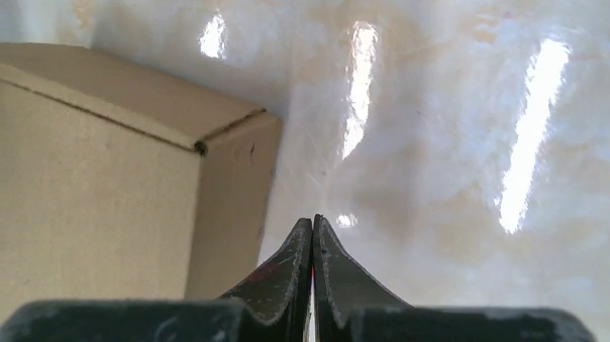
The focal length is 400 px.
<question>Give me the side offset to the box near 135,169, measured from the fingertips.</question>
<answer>left 5.5 cm</answer>
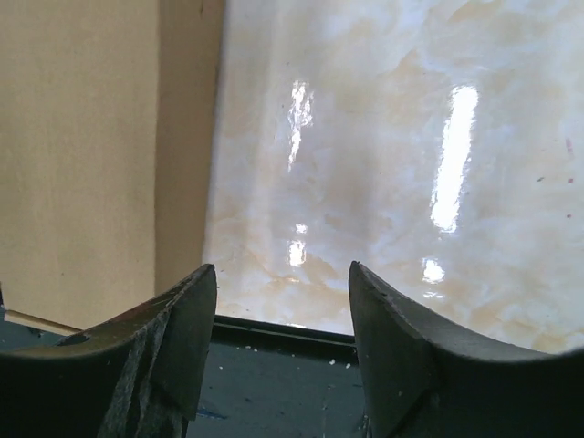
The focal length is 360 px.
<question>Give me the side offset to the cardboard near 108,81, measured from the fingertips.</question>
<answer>left 7.1 cm</answer>
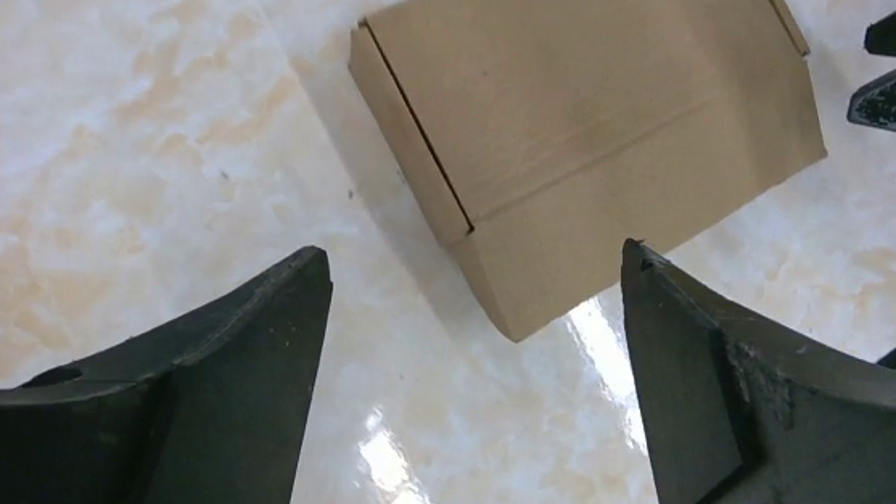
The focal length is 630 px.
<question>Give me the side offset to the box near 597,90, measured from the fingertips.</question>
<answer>right 5.0 cm</answer>
